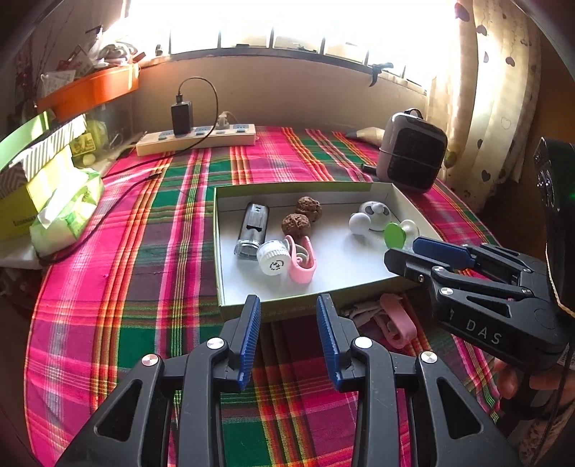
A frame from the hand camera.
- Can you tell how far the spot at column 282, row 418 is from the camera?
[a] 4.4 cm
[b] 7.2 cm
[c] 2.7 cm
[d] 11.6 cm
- d
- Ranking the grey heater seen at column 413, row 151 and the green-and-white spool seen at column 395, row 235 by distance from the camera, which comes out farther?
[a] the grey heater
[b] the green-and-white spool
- a
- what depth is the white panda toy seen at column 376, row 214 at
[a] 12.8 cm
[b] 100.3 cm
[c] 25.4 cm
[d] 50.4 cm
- c
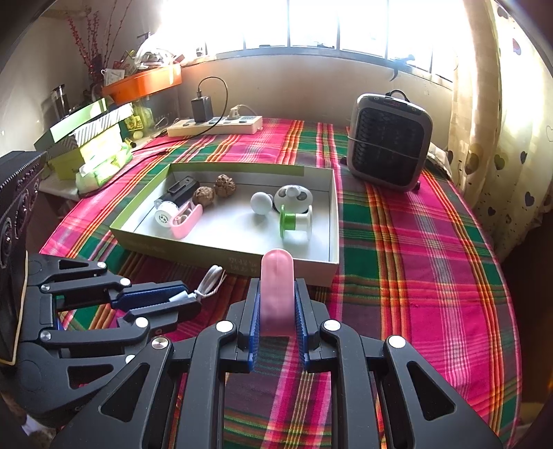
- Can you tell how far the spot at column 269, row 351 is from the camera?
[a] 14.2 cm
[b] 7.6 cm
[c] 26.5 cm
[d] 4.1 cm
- a
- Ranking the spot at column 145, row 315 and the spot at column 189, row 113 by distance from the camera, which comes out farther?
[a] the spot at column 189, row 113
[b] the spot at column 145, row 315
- a
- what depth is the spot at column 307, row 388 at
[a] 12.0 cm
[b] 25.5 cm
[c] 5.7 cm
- a
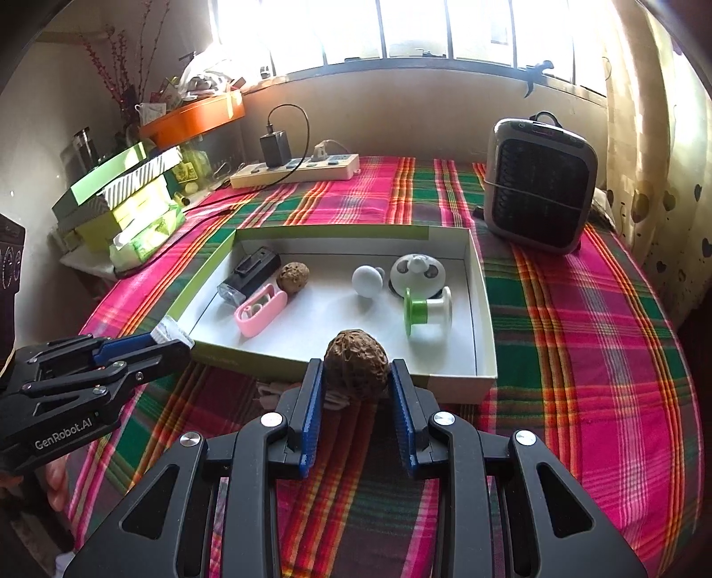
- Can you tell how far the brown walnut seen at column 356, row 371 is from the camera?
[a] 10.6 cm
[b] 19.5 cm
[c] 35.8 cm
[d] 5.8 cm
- a
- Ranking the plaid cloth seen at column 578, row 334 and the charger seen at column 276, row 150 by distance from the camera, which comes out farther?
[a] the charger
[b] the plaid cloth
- a
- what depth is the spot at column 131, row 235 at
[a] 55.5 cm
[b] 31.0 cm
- b
